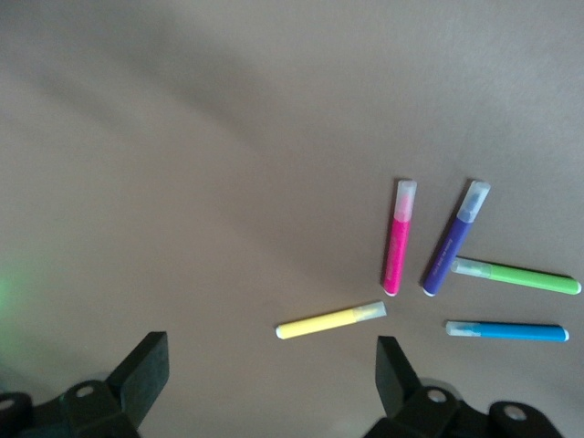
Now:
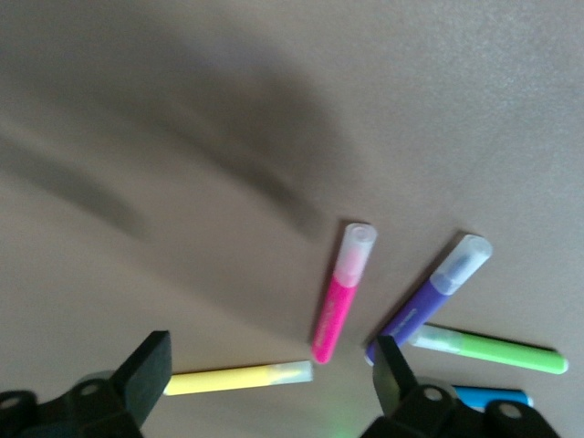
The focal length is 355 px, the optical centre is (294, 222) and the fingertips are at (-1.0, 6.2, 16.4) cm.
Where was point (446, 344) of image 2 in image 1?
[479, 270]
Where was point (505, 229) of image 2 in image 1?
[498, 174]
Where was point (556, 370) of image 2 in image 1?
[572, 290]
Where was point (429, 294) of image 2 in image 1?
[457, 226]
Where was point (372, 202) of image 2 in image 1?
[411, 164]
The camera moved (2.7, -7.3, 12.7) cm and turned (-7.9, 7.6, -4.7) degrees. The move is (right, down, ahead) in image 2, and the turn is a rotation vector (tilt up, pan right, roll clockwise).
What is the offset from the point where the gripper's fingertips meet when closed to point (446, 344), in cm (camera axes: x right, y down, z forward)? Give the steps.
In image 1: (479, 270)
Lens distortion: small
Without the rotation = (479, 270) rotated by (7.9, -7.6, 4.7) degrees = (419, 232)
Shift in y = 232 - 344 = -112 px
Pixels from centre = 232 - 222 = 10 px
Depth = (focal length * move down - pixels from centre * move ahead) / shift = (355 * (-7.3) - 10 * 12.7) / (-112) = (-2591.5 - 127) / (-112) = -2718.5 / (-112) = 24.3 cm
Right of the camera = (x - centre x) * depth / focal length = (446 - 294) * 24.3 / 355 = 10.4 cm
Down from the camera = (y - centre y) * depth / focal length = (344 - 222) * 24.3 / 355 = 8.4 cm
Offset = (right, down, depth) - fingertips = (10.4, 8.4, 24.3) - (-1.0, 6.2, 16.4) = (11.4, 2.2, 7.9) cm
Would closing now pinch that exact spot? no
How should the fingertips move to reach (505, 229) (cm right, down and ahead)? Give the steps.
In image 1: (498, 174)
Lens distortion: small
Without the rotation = (498, 174) rotated by (7.9, -7.6, 4.7) degrees = (448, 142)
Shift in y = 142 - 229 = -87 px
Pixels from centre = 142 - 222 = -80 px
Depth = (focal length * move down - pixels from centre * move ahead) / shift = (355 * (-7.3) - (-80) * 12.7) / (-87) = (-2591.5 - (-1016)) / (-87) = -1575.5 / (-87) = 18.1 cm
Right of the camera = (x - centre x) * depth / focal length = (505 - 294) * 18.1 / 355 = 10.8 cm
Down from the camera = (y - centre y) * depth / focal length = (229 - 222) * 18.1 / 355 = 0.4 cm
Offset = (right, down, depth) - fingertips = (10.8, 0.4, 18.1) - (-1.0, 6.2, 16.4) = (11.8, -5.8, 1.7) cm
Would closing now pinch that exact spot? no
